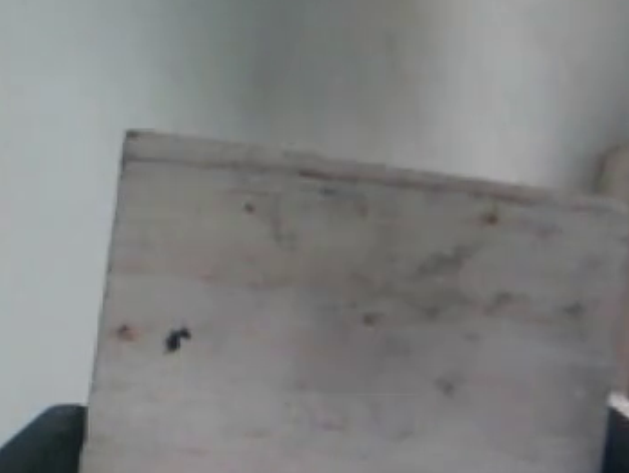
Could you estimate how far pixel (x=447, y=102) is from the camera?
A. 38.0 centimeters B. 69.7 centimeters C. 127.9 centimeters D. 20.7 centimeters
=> D. 20.7 centimeters
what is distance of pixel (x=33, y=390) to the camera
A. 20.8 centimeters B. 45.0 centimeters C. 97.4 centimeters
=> A. 20.8 centimeters
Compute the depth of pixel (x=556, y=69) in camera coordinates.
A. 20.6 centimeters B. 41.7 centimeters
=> A. 20.6 centimeters
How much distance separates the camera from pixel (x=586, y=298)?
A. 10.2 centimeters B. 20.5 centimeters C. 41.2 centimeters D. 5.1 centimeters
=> A. 10.2 centimeters
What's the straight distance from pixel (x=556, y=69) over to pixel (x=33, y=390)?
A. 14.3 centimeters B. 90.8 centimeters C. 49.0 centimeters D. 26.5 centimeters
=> A. 14.3 centimeters
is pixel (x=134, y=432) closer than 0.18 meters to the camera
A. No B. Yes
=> B. Yes
